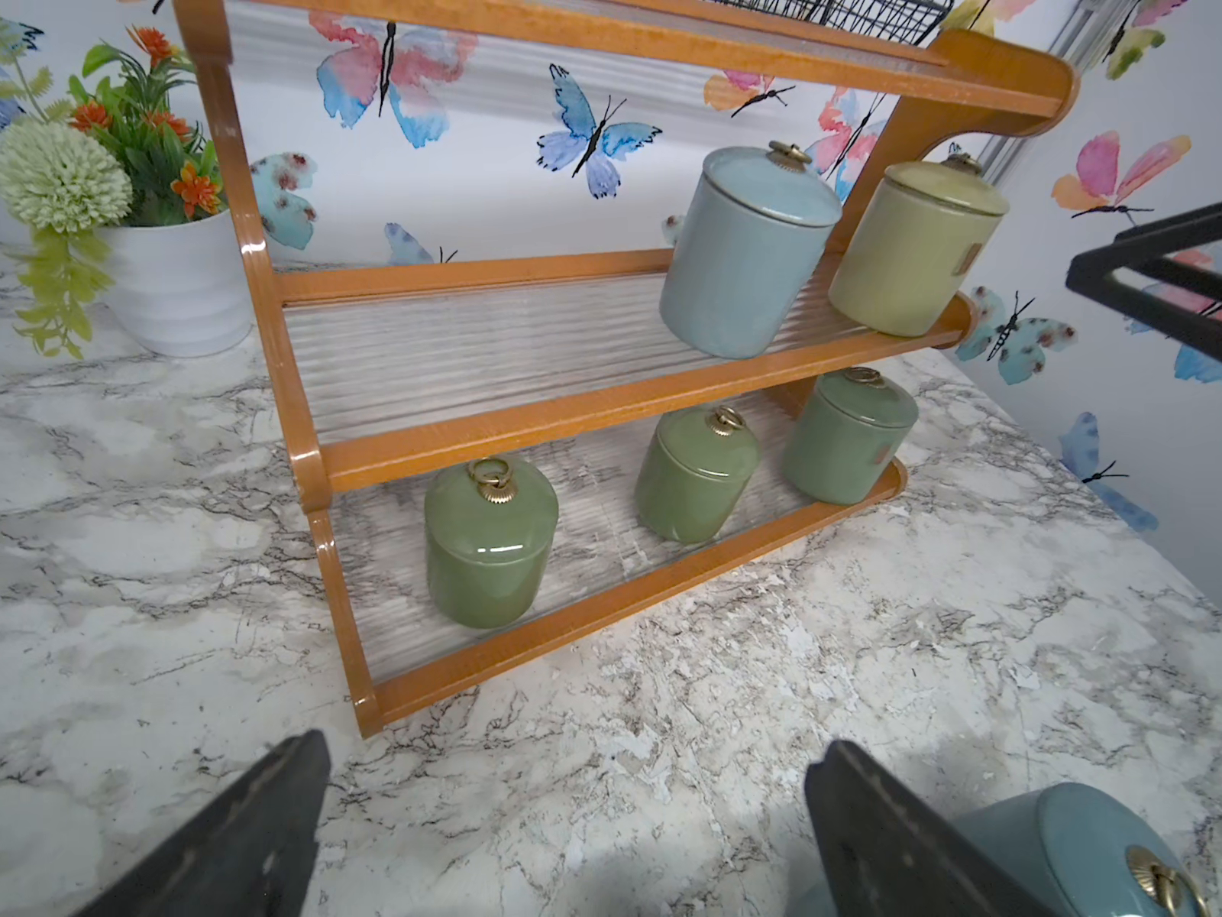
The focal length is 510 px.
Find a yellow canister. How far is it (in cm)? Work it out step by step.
Position in the image: (935, 212)
Edges: (866, 209), (966, 273)
Size in pixels = √((966 - 866)² + (273 - 209)²) = 119 px
Real size ≈ 7.9 cm
Distance from the camera = focal length · real size / size in pixels = 510 · 7.9 / 119 = 33.9 cm
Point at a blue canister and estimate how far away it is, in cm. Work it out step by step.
Position in the image: (762, 218)
Edges: (682, 225), (812, 270)
Size in pixels = √((812 - 682)² + (270 - 225)²) = 138 px
Real size ≈ 7.5 cm
Distance from the camera = focal length · real size / size in pixels = 510 · 7.5 / 138 = 27.7 cm
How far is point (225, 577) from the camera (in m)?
0.328
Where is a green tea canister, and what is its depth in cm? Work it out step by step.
Position in the image: (858, 415)
Edges: (804, 408), (888, 462)
Size in pixels = √((888 - 804)² + (462 - 408)²) = 100 px
Real size ≈ 7.8 cm
Distance from the camera = focal length · real size / size in pixels = 510 · 7.8 / 100 = 39.8 cm
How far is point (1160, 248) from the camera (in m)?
0.214
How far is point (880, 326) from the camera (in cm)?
36.6
